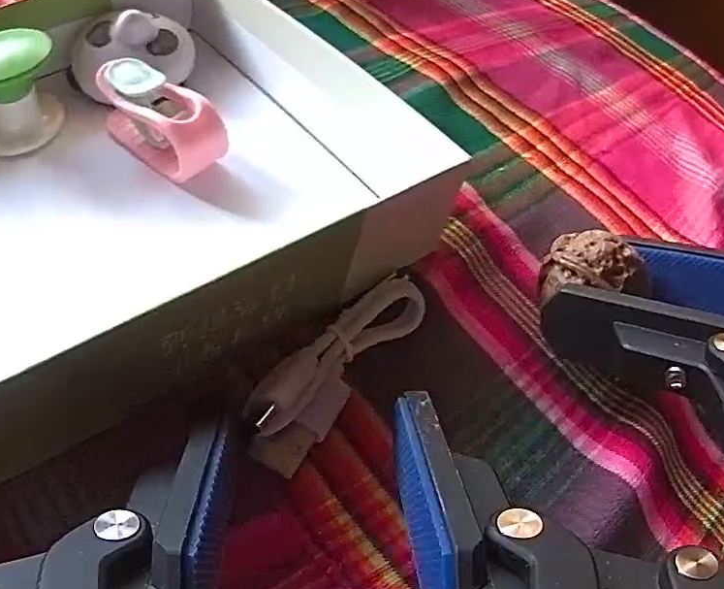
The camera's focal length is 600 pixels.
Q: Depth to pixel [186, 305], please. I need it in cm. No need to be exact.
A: Close to 11 centimetres.
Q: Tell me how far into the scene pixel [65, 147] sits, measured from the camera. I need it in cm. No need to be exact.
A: Pixel [65, 147] sits about 17 centimetres away.
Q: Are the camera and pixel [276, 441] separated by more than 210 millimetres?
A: no
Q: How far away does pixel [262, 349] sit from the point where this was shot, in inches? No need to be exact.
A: Roughly 6 inches from the viewpoint.
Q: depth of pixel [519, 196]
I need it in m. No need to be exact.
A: The depth is 0.20 metres.
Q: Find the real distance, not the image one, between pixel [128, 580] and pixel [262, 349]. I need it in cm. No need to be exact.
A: 8 centimetres
